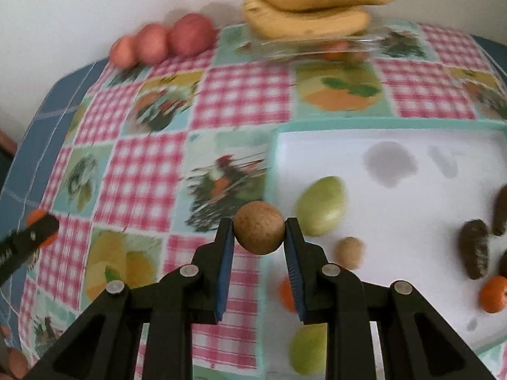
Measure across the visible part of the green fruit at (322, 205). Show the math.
True span ≈ 4.1 cm
Edge pixels: (313, 182), (332, 230)
Span in pixels = sqrt((332 - 313)^2 + (230 - 182)^2) = 52 px
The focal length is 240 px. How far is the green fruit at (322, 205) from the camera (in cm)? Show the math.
Depth = focal length * true span / span in pixels = 240 * 4.1 / 52 = 18.9 cm
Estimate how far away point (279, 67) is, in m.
0.319
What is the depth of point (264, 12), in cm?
25.7
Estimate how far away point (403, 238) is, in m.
0.179
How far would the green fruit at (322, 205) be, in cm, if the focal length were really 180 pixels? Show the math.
Depth = focal length * true span / span in pixels = 180 * 4.1 / 52 = 14.2 cm
